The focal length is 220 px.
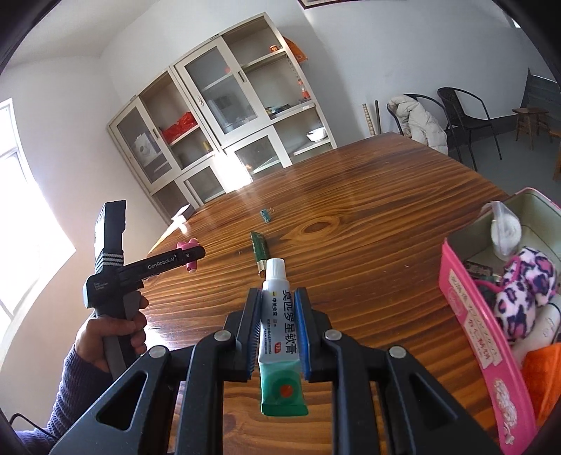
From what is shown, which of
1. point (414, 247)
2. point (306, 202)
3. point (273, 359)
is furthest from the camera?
point (306, 202)

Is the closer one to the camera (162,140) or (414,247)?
(414,247)

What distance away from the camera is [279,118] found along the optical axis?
143.7cm

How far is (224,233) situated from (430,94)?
2.49m

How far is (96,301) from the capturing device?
5.86 inches

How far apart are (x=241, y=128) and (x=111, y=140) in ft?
4.22

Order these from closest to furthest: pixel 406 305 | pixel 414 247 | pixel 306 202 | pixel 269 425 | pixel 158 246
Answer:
pixel 269 425 < pixel 406 305 < pixel 414 247 < pixel 306 202 < pixel 158 246

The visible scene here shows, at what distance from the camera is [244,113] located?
146.3 centimetres

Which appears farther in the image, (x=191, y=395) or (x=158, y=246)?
(x=158, y=246)

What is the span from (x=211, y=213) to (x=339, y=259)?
1.801ft

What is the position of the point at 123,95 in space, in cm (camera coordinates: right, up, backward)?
(-152.0, 144.4, -138.3)

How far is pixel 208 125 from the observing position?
4.722 ft

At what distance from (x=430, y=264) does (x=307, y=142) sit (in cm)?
172.1

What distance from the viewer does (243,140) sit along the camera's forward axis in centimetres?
152.4

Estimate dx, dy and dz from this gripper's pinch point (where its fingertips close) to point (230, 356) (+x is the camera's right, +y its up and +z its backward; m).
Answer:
(-0.018, -0.007, 0.059)

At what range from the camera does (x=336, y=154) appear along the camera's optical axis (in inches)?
24.49

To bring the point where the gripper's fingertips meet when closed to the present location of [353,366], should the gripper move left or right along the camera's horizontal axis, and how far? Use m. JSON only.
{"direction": "right", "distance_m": 0.024}

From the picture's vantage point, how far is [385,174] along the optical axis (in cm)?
38.9

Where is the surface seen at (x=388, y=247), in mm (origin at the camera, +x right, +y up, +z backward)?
(142, -11, -248)

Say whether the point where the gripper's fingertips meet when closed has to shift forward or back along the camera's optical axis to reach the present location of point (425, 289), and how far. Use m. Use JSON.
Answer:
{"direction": "forward", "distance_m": 0.048}

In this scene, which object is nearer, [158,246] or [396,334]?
[396,334]

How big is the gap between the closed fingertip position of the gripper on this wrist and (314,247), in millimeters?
199

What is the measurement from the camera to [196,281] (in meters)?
0.40

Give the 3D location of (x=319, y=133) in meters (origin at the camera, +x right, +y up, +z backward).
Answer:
(0.357, 0.864, -1.599)

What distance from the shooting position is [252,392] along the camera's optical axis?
17.5cm

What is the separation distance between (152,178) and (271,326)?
83.73 inches

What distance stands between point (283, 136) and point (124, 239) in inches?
64.22
